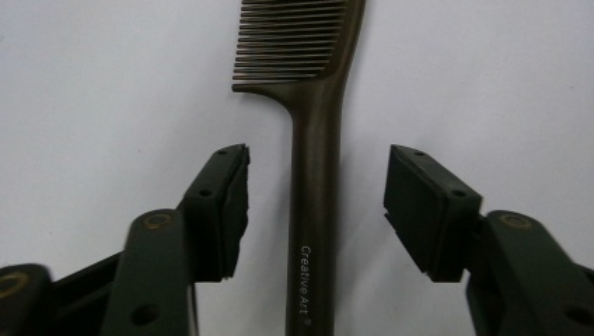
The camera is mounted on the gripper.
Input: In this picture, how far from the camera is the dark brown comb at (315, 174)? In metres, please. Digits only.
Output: 0.114
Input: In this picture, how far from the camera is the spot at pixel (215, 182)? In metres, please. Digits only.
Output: 0.078
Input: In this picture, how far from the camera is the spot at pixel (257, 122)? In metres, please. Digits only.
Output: 0.129
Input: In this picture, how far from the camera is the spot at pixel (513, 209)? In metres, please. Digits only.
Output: 0.119
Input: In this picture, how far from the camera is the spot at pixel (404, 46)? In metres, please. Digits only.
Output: 0.121
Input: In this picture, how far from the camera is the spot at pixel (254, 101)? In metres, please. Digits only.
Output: 0.129
